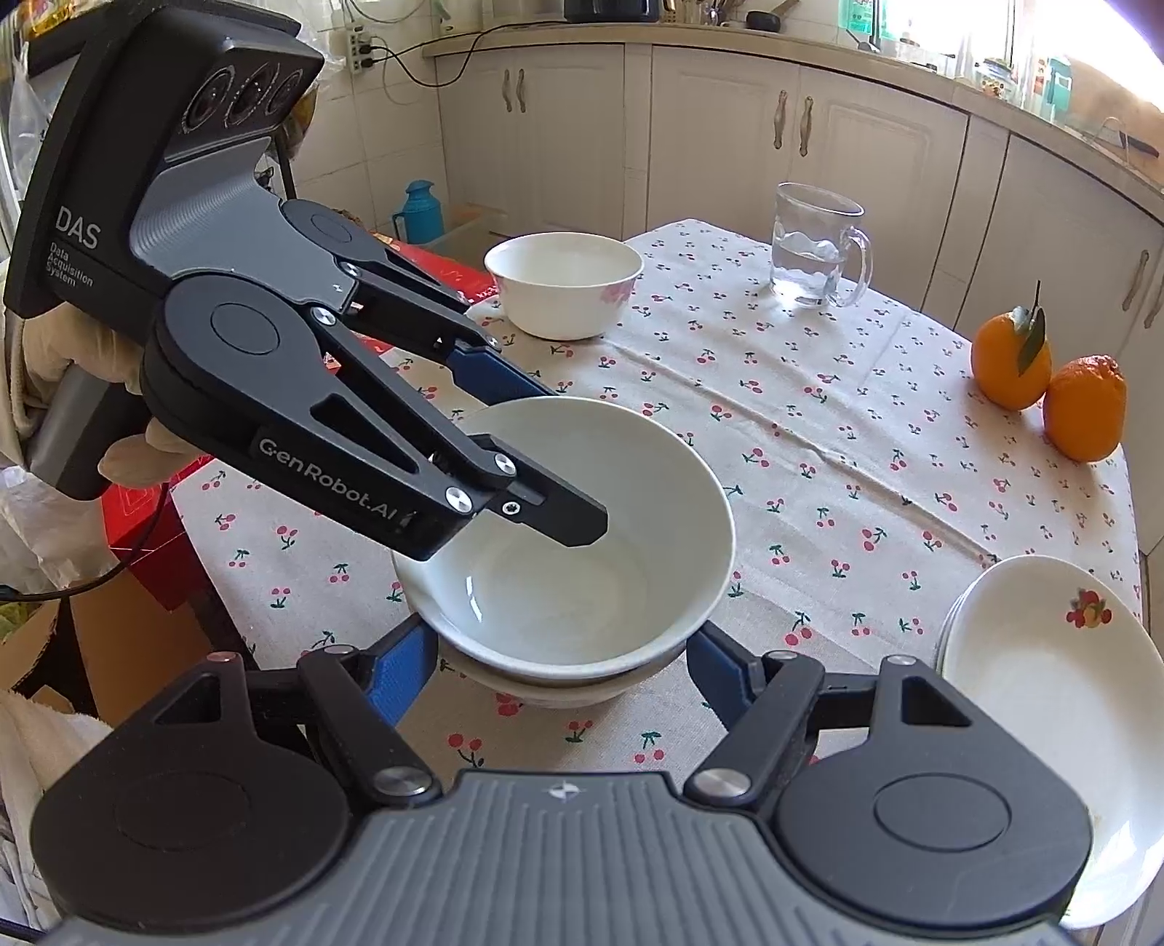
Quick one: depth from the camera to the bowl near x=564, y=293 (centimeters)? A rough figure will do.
32 centimeters
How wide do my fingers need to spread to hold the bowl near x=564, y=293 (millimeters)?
89 millimeters
